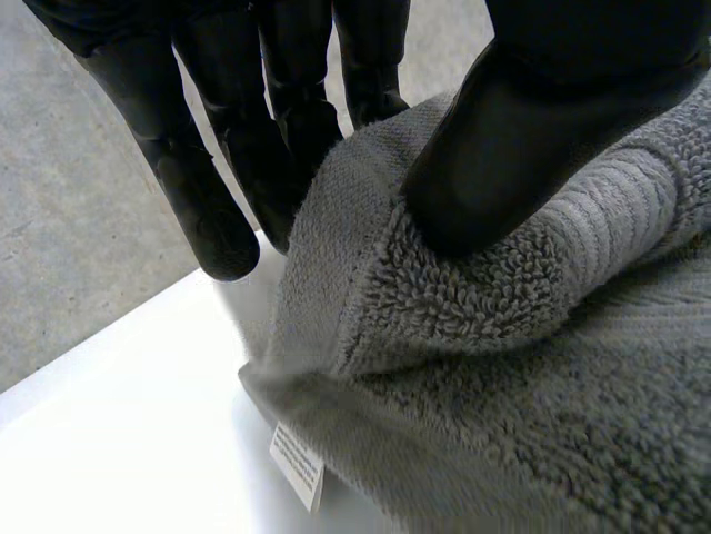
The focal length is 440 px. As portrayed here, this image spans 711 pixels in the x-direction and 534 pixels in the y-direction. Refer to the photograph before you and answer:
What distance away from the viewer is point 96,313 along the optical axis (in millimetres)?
528

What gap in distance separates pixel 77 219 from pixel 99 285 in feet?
0.267

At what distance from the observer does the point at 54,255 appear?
1.645 feet

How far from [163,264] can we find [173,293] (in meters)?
0.051

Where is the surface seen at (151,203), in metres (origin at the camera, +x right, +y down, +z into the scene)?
(-0.259, -0.085, 0.548)

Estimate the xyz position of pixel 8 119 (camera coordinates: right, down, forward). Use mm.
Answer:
(-378, -164, 469)

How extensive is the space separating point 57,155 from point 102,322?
7.91 inches

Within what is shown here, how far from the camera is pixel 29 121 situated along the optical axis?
1.569 ft

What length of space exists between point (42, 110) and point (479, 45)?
27.59 inches

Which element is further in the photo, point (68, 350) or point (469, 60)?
point (469, 60)

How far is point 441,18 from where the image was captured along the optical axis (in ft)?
2.455

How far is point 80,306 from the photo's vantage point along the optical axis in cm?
52.0

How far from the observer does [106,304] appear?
53.3 cm

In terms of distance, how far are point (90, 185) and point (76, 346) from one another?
19.4 centimetres

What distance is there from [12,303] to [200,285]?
0.204 metres

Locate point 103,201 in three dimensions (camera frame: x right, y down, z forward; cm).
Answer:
(-30.4, -8.3, 52.1)

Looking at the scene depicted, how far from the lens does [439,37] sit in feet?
2.459

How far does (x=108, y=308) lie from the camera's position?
53.4cm

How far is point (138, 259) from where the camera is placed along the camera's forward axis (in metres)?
0.547
